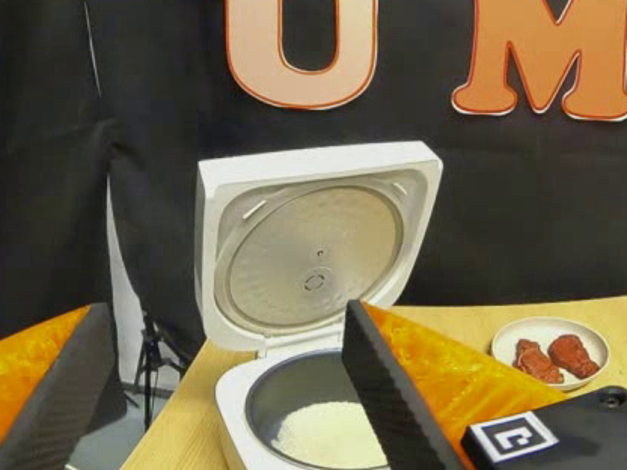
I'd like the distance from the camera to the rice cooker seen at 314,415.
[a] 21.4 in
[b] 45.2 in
a
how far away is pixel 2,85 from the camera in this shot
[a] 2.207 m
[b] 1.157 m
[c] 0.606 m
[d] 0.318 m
c
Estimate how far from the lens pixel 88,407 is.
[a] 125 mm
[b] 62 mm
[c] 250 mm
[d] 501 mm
a
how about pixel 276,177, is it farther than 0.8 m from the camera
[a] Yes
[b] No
b
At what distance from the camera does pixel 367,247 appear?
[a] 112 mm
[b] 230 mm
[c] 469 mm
c
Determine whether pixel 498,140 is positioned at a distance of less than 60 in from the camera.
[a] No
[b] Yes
b
